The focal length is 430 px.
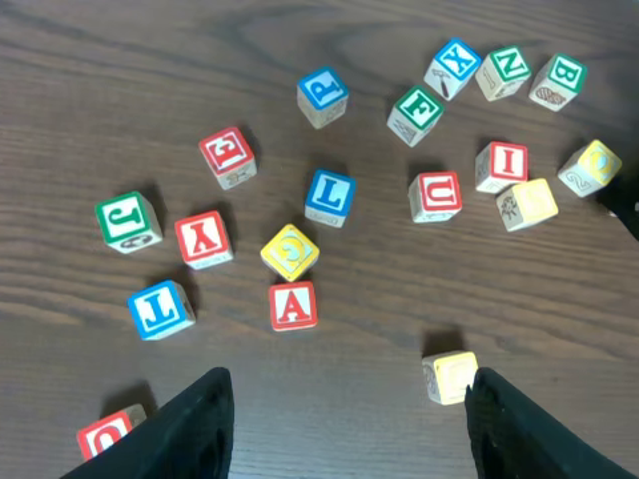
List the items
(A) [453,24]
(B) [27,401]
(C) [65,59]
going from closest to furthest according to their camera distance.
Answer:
(B) [27,401]
(C) [65,59]
(A) [453,24]

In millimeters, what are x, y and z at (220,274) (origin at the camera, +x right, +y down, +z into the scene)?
(-72, 26, 323)

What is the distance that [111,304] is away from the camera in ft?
1.031

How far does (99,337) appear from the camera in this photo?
309mm

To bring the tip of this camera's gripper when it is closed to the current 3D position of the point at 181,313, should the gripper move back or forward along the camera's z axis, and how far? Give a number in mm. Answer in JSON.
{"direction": "forward", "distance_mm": 191}

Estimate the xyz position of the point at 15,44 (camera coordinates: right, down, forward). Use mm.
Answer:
(-240, -154, 356)

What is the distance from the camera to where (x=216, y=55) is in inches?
14.34

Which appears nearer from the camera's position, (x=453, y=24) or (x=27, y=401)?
(x=27, y=401)

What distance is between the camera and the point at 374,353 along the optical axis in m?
0.316

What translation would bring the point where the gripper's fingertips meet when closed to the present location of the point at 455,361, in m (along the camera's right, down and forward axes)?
(0.088, 0.049, 0.194)

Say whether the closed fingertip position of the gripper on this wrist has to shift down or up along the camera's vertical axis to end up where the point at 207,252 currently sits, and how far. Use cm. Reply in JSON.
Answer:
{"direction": "up", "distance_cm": 2.5}

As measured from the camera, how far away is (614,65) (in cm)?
38.7

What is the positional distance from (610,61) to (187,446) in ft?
1.565

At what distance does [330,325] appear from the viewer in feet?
1.047

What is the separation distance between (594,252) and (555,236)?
1.40 inches

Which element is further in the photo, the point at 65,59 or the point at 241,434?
the point at 65,59

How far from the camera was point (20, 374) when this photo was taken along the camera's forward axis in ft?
0.986

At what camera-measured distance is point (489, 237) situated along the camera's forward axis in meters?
0.341

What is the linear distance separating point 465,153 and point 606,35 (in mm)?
200

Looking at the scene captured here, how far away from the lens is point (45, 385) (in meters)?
0.300

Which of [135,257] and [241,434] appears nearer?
[241,434]

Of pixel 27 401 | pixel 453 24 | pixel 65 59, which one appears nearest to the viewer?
pixel 27 401

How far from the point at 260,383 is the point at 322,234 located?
0.117 metres

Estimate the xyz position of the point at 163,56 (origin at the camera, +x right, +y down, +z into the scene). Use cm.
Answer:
(-12.7, -15.0, 36.1)

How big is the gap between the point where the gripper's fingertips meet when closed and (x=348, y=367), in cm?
22.6

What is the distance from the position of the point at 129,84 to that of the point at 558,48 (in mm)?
379
